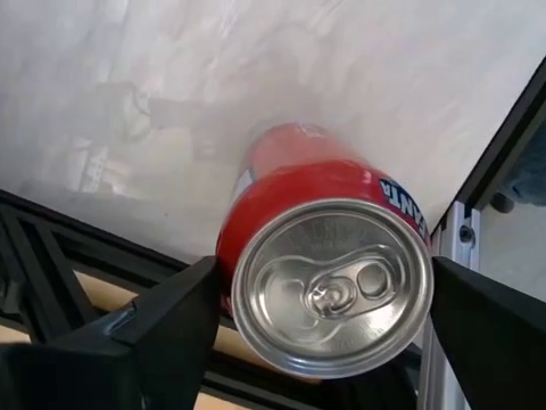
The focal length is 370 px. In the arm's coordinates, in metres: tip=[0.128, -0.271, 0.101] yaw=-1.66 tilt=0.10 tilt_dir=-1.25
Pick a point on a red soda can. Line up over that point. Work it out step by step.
Red soda can: at (327, 286)
Going straight down, the gripper lands at: (312, 273)
Error right in the image ≈ 0.001 m
Error up in the image ≈ 0.003 m
Image right, in the arm's axes = (cos(yaw), sin(yaw)) = (cos(-1.66), sin(-1.66)) = (-0.089, -0.996)
Image up, in the arm's axes = (-sin(yaw), cos(yaw)) = (0.996, -0.089)
Move = error right × image right + error up × image up = 0.001 × (-0.089, -0.996) + 0.003 × (0.996, -0.089) = (0.003, -0.001) m
New position = tip + move = (0.128, -0.271) + (0.003, -0.001) = (0.131, -0.272) m
Length of the move = √(0.003² + (-0.001)²) = 0.003 m
Lined up already (within 0.02 m)? 0.003 < 0.02, so yes
